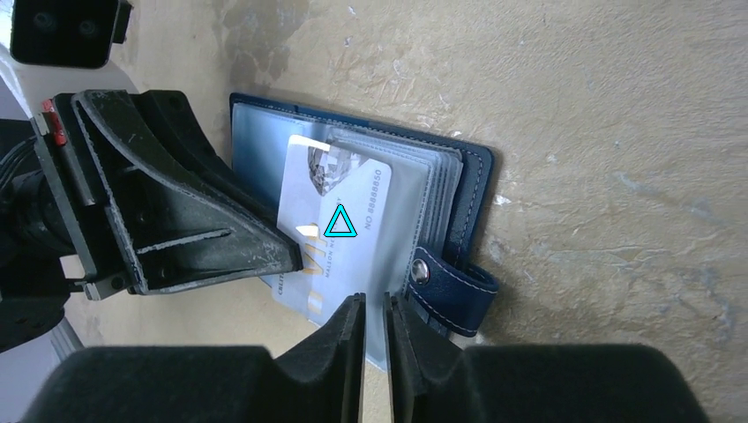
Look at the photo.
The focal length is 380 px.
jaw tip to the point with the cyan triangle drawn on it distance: 32 mm
